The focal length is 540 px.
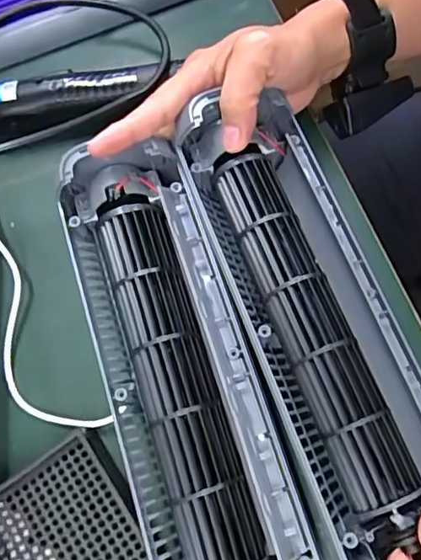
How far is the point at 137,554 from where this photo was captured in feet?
1.121

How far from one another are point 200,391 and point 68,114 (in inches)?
9.74

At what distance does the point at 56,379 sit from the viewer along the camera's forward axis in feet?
1.281

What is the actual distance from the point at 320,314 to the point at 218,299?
63mm

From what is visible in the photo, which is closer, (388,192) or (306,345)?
(306,345)

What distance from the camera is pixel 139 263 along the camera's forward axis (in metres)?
0.343

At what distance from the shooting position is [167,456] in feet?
1.035

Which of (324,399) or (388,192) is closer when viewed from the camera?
(324,399)

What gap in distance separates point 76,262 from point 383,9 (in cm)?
27.9

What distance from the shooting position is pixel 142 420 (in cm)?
34.1

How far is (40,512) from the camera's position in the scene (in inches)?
14.11

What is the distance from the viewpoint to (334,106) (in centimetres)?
41.8

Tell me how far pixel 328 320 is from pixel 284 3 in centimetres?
131.3

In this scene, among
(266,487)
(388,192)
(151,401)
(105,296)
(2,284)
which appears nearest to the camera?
(266,487)

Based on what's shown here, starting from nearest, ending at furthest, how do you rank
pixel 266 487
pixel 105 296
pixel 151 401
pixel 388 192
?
1. pixel 266 487
2. pixel 151 401
3. pixel 105 296
4. pixel 388 192

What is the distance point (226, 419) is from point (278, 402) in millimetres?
33

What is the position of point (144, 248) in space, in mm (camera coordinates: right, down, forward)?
(-41, -20, 350)

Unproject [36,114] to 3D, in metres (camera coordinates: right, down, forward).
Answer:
(-0.135, -0.129, 0.433)

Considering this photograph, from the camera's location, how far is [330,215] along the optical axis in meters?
0.343

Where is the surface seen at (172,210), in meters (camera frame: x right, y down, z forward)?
(-0.024, -0.046, 0.354)

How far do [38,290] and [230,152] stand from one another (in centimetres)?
18.1

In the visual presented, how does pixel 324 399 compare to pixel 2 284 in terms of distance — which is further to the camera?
pixel 2 284

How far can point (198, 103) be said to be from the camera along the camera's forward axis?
0.345 meters
